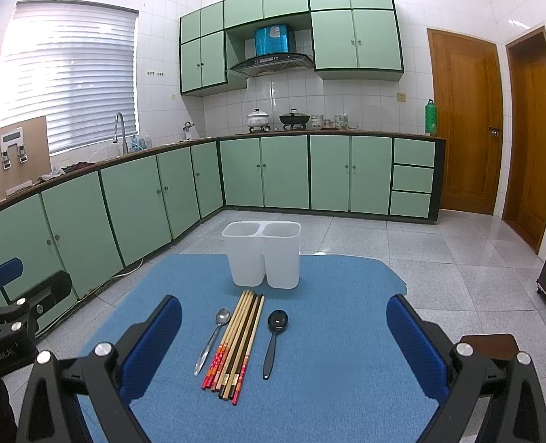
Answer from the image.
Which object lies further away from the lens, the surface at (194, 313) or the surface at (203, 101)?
The surface at (203, 101) is the farther one.
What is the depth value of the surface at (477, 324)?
Close to 0.80 m.
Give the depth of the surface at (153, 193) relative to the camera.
Approximately 1.62 m.
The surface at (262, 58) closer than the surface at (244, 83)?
Yes.
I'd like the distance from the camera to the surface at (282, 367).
Somewhere near 0.31 m.
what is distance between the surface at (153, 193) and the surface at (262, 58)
It's about 1.53 m.
